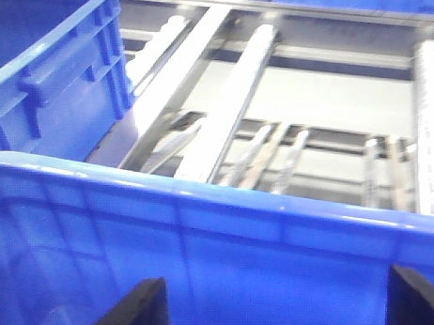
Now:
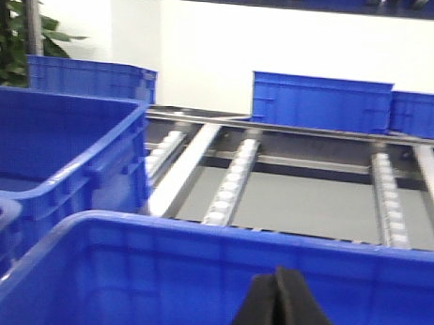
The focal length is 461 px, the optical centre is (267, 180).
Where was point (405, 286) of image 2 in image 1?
out of view
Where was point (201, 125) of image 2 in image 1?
[206, 8]
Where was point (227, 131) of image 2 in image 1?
[238, 15]
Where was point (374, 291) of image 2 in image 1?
hidden
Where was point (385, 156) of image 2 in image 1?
[433, 44]
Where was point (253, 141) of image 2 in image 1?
[270, 27]
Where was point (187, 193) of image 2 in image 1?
[184, 97]
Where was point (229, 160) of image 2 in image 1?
[240, 52]
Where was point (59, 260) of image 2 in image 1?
out of view
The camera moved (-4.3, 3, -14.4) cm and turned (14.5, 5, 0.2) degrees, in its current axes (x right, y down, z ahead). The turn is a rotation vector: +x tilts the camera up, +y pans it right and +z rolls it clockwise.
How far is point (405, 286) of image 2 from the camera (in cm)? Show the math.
Same point in image 1: out of view, so can't triangulate
Depth ≈ 41.4 cm
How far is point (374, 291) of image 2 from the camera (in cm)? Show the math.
Same point in image 1: hidden, so can't triangulate
Depth ≈ 42.0 cm
